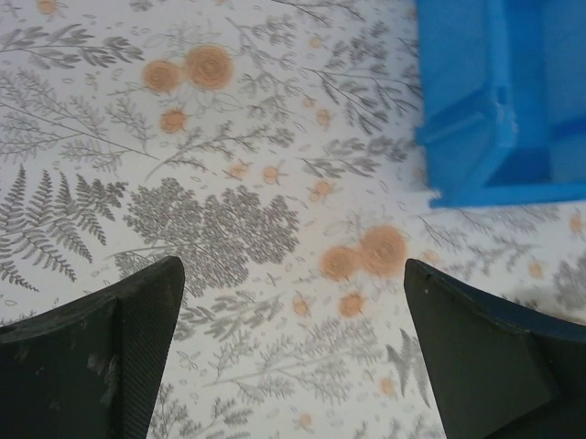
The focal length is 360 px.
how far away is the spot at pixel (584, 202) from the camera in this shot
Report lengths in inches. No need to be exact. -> 14 inches, roughly.
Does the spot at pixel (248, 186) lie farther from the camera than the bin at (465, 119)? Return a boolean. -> True
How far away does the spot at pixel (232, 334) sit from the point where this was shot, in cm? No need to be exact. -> Maybe 31 centimeters.
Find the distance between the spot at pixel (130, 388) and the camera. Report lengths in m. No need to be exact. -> That's 0.10 meters.
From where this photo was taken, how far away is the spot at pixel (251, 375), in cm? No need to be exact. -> Roughly 31 centimeters.
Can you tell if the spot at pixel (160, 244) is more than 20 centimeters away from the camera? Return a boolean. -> True
